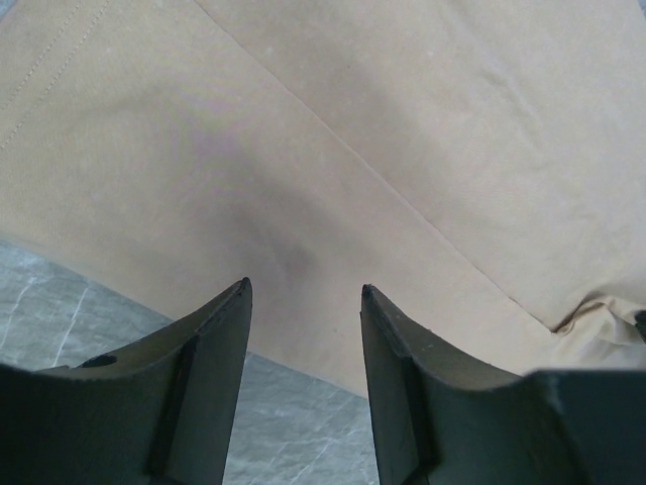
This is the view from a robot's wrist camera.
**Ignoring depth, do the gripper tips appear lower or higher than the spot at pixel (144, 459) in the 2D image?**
higher

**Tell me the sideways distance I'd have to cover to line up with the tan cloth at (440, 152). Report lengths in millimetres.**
77 right

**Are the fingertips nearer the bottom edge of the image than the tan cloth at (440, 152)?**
yes

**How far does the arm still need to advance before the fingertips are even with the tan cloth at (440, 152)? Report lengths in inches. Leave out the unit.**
4.6

